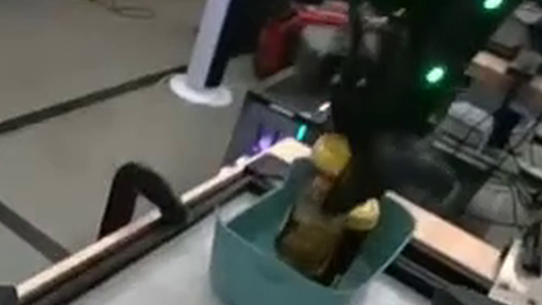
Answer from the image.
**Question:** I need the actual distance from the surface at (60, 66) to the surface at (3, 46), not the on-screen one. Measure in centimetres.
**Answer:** Roughly 30.0 cm.

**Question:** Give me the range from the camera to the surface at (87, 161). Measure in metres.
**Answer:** Somewhere near 2.363 m.

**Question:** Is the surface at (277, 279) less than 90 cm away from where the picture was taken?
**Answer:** yes

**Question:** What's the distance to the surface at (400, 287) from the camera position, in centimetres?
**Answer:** Approximately 73.0 cm.

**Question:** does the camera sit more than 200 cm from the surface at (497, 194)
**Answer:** yes

